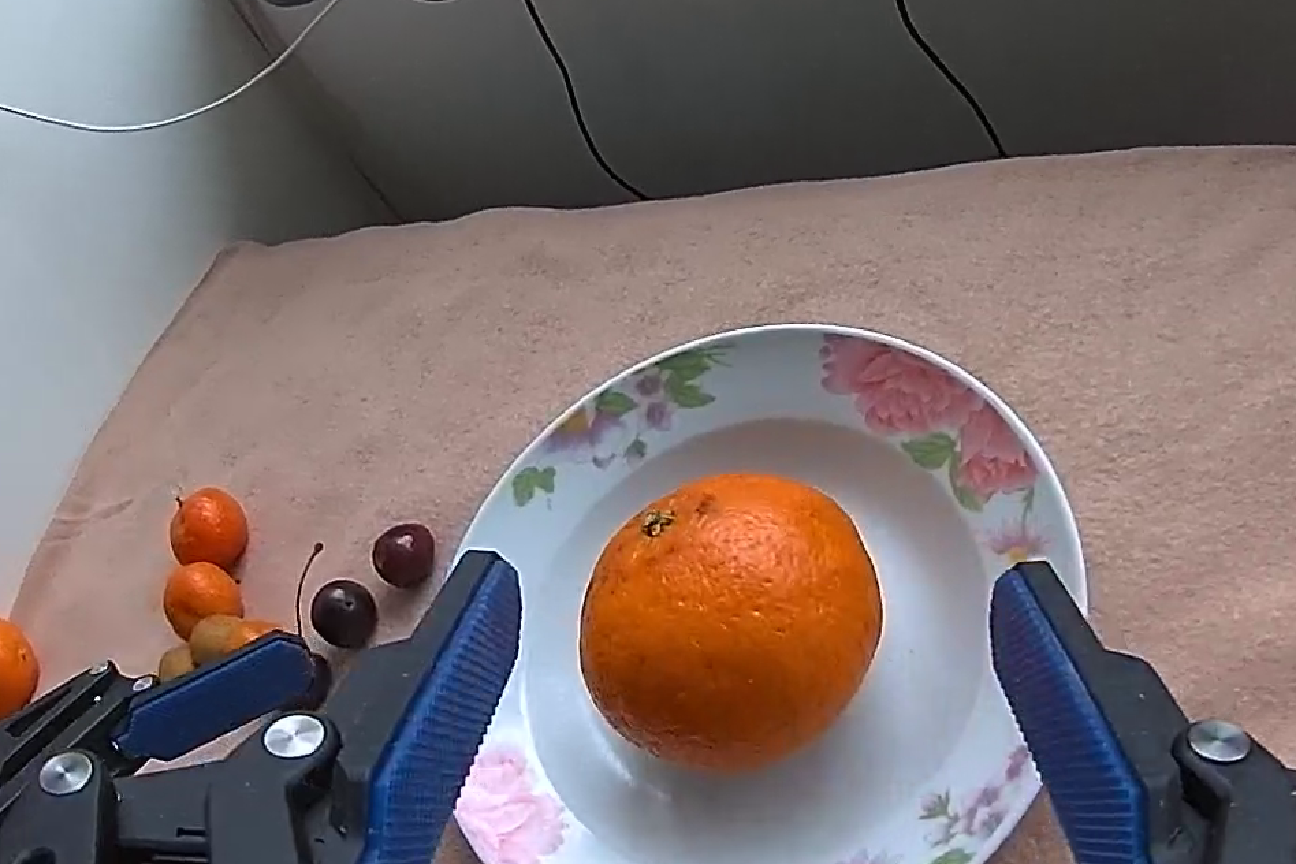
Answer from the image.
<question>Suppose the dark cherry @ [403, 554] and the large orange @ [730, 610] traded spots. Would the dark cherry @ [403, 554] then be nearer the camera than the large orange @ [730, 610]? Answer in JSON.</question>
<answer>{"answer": "yes"}</answer>
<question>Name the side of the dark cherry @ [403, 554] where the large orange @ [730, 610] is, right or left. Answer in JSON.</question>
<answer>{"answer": "right"}</answer>
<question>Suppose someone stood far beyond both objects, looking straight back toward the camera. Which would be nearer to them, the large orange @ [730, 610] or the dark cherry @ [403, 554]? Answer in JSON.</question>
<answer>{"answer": "the dark cherry"}</answer>
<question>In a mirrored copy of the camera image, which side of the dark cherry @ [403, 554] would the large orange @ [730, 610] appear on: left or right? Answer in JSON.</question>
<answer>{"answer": "left"}</answer>
